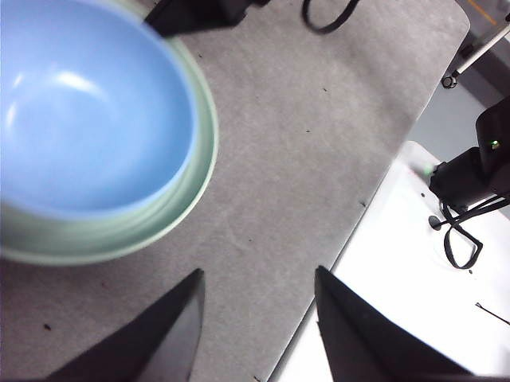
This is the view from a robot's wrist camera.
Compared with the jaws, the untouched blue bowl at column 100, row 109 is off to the left.
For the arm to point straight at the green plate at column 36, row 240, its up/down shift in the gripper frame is 3.8 cm down.
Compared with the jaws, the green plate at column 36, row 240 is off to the left.
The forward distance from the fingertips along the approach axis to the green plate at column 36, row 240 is 9.9 cm.
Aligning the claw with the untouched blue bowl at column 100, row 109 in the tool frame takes 11.9 cm left and 3.4 cm up.
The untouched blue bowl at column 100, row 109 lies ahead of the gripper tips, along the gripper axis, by 16.7 cm.
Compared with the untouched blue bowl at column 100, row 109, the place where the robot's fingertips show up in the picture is lower.
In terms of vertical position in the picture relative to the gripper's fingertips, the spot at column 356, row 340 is further down.
